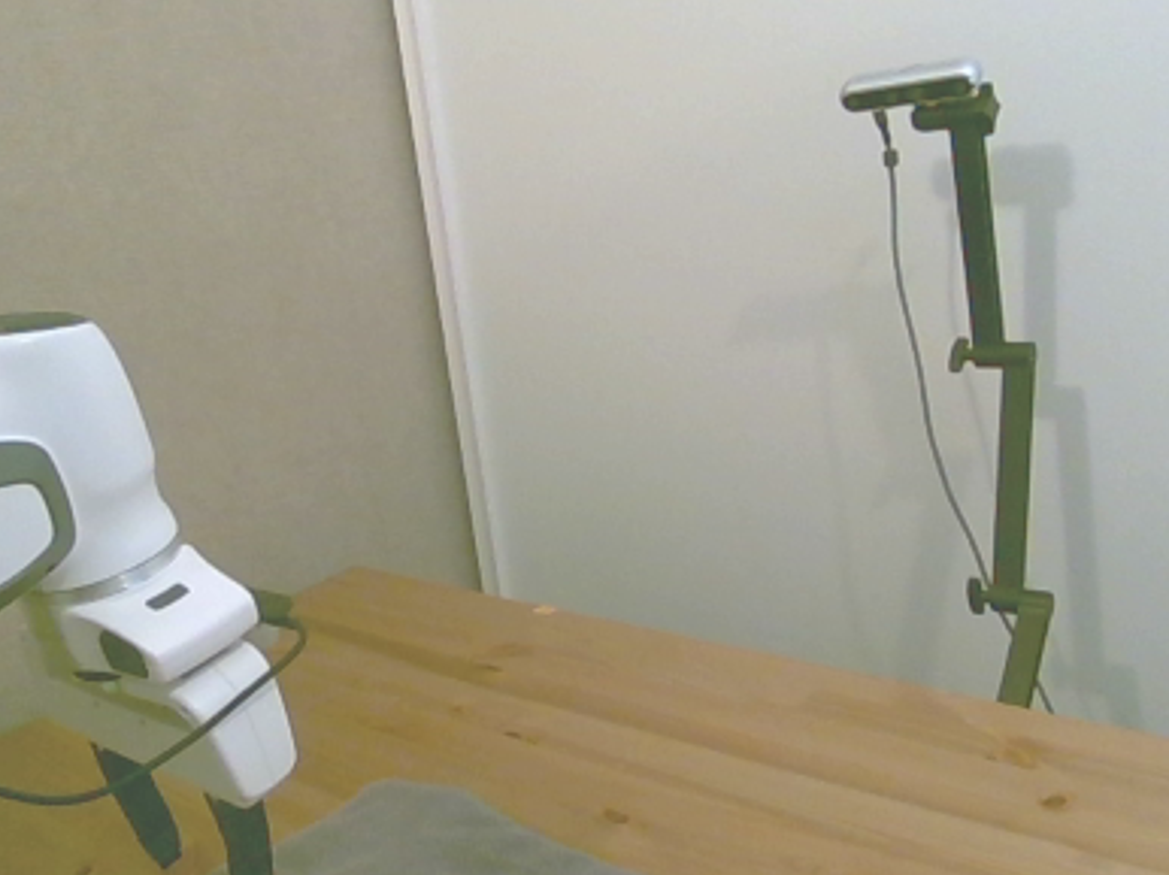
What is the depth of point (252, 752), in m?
0.596
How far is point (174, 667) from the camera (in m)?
0.573
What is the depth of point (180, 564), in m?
0.625
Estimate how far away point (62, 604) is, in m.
0.595
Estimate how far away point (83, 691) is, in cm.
67.2
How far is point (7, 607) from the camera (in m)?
0.545
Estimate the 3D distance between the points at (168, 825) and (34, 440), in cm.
29.1
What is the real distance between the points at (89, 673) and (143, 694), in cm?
3.0
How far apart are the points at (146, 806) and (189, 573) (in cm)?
18.4
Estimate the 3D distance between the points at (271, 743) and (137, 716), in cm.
8.7
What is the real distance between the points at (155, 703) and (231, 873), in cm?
11.1
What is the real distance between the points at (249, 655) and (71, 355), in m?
0.172
